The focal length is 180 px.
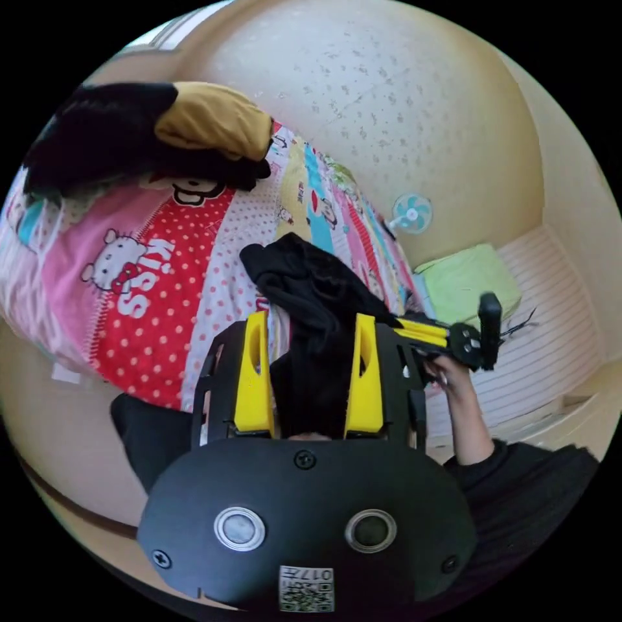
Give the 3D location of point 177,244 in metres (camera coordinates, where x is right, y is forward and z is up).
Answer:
(-0.190, 0.201, 0.102)

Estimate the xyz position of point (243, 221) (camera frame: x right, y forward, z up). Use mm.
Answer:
(-138, 314, 189)

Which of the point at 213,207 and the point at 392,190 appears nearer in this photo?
the point at 213,207

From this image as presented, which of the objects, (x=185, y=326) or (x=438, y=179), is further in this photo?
(x=438, y=179)

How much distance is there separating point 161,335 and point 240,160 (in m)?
0.369

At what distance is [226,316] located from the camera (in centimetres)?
22.4

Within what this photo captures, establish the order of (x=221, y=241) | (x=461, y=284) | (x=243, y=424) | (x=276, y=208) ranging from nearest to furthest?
(x=243, y=424) → (x=221, y=241) → (x=276, y=208) → (x=461, y=284)

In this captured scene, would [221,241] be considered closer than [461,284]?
Yes

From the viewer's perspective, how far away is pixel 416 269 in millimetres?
2190

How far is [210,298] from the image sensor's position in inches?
8.49

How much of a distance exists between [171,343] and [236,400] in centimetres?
16.0

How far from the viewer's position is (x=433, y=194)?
4.360 ft

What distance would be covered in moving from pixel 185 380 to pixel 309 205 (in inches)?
24.49

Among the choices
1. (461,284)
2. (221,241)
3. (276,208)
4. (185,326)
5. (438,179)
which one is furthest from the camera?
(461,284)

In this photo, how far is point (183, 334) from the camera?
0.179 m

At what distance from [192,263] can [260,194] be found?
0.958 feet

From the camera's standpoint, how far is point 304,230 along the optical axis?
0.469 m

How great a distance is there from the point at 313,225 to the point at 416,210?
4.440 feet

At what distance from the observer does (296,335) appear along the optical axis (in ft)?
0.943

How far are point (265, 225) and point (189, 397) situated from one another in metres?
0.347

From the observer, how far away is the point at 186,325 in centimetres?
18.4

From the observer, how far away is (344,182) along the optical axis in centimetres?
103.1

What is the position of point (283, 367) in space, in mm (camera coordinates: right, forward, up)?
(-45, 261, -72)
